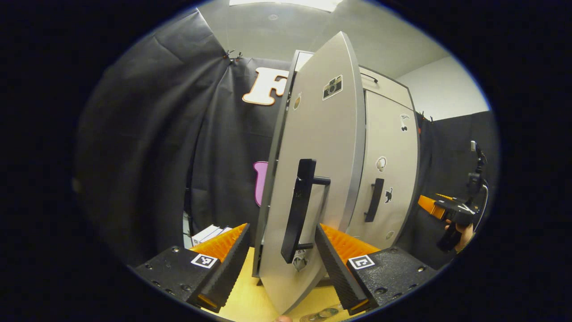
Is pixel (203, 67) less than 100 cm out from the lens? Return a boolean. true
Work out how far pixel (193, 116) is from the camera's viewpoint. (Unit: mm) ~500 mm
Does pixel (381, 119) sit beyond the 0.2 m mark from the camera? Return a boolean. true
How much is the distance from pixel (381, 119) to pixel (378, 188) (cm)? ~24.8 cm
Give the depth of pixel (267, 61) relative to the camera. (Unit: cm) ~70.2 cm
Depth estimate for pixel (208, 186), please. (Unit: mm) ~607 mm
